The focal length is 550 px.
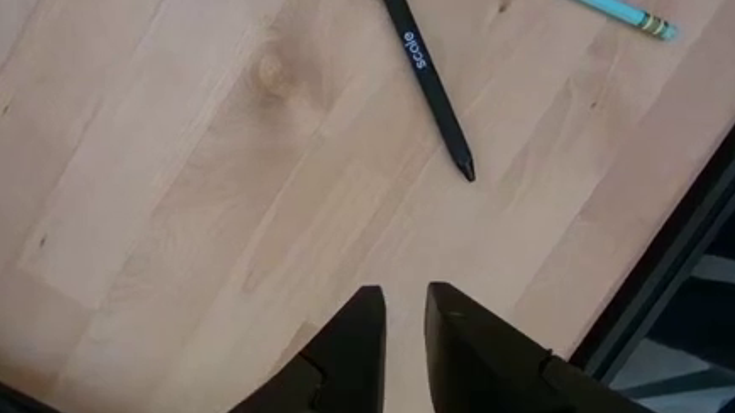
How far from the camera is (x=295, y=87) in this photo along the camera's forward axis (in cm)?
27.1

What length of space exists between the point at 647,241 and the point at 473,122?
0.123 metres

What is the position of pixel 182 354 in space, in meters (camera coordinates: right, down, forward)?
(-0.098, 0.079, 0.284)

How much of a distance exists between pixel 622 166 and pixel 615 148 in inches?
0.44

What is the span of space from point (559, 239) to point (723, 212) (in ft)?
0.312

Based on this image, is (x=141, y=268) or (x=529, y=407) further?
(x=141, y=268)

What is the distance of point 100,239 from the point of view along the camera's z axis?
0.880 feet

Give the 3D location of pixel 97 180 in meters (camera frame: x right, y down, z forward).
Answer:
(-0.133, -0.013, 0.263)

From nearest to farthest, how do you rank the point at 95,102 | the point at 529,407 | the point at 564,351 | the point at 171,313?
the point at 529,407 < the point at 95,102 < the point at 171,313 < the point at 564,351

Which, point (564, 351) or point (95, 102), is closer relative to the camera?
point (95, 102)

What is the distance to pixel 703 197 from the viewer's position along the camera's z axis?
1.015ft

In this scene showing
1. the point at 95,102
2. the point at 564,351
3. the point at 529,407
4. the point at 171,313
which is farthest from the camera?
the point at 564,351

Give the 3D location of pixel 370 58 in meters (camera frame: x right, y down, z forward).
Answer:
(0.001, -0.074, 0.274)

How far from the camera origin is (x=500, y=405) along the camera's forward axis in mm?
62

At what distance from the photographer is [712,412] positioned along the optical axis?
41.67 inches

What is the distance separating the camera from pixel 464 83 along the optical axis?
28.3 cm

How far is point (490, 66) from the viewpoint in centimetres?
28.3

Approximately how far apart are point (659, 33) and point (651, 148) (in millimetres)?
60

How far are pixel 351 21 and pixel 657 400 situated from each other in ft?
3.508

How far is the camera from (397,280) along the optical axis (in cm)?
29.5

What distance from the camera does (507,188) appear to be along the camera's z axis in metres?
0.295

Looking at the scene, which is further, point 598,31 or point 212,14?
point 598,31

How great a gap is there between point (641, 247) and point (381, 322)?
0.271m
